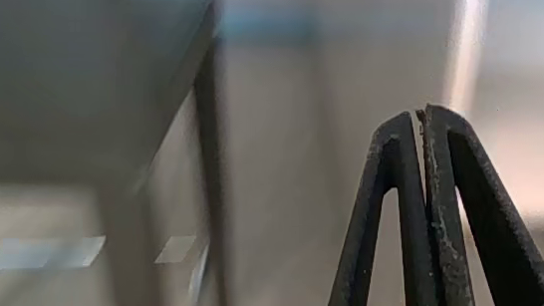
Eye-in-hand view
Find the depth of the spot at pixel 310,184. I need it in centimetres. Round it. 148 centimetres.
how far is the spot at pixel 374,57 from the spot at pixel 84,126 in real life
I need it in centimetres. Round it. 56 centimetres.
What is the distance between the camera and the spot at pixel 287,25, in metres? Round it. 2.38 metres.
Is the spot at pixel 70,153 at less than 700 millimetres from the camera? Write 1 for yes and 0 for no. 1
